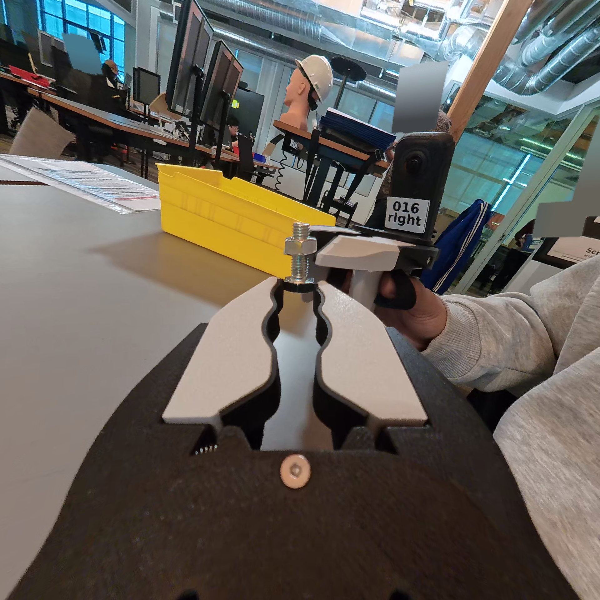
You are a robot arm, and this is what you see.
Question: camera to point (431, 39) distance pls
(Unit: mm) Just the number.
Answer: 3145

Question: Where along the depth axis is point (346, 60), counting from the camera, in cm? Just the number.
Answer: 244.9

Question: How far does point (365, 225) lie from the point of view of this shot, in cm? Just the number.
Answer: 197.5

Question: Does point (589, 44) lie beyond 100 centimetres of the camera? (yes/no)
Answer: yes

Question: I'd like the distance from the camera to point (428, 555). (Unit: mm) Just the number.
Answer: 40

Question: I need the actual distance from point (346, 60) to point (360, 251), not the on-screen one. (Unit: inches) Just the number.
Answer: 129.3

